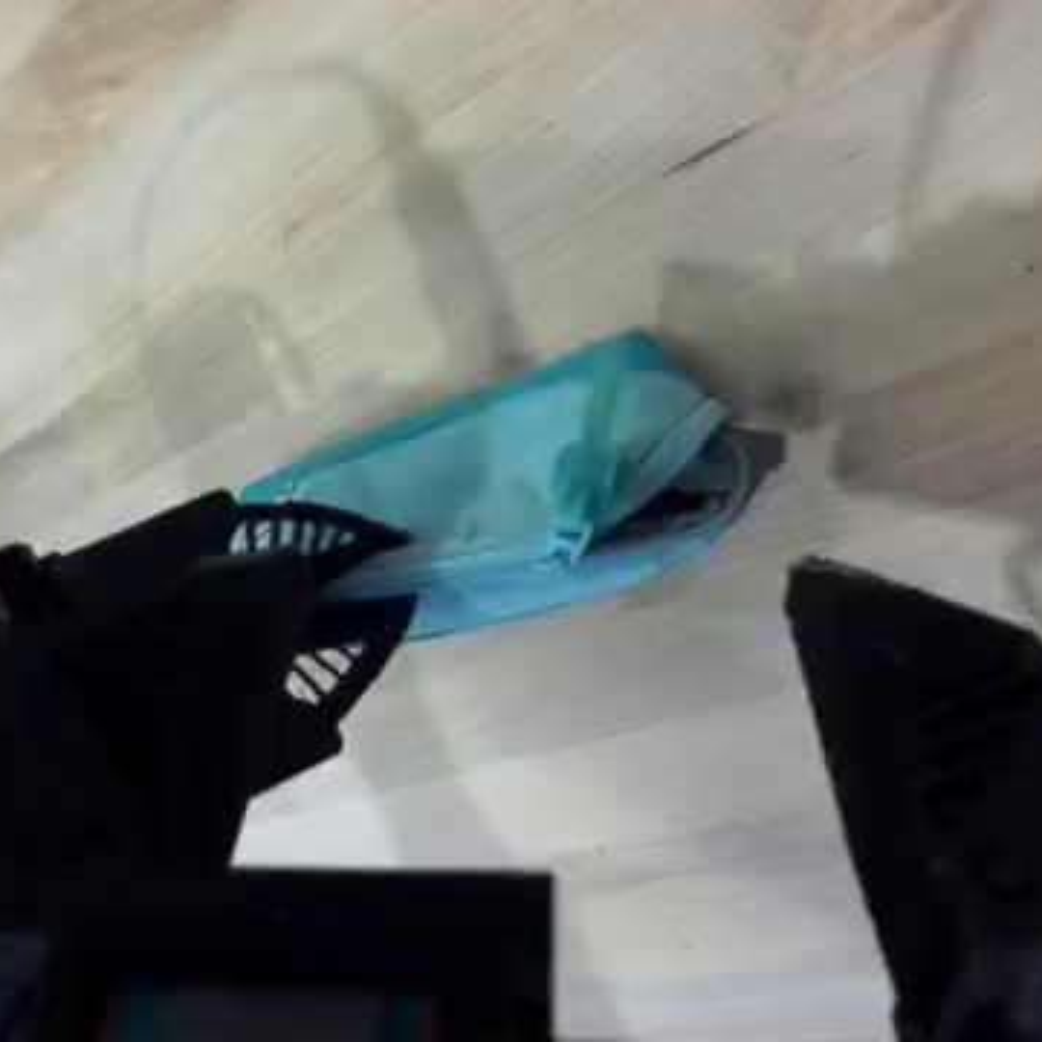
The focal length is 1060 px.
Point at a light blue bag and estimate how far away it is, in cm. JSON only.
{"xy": [560, 481], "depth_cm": 30.2}
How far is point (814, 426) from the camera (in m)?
0.348
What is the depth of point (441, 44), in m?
0.365
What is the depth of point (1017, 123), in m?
0.293
